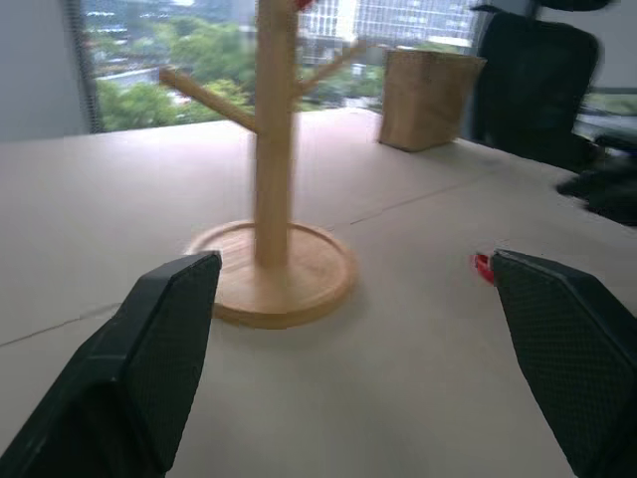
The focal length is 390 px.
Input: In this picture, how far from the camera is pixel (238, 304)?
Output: Approximately 0.234m
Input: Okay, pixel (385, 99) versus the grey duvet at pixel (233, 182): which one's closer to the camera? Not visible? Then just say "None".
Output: None
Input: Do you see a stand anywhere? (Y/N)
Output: Y
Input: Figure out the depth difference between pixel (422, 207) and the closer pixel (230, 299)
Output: Approximately 0.179m
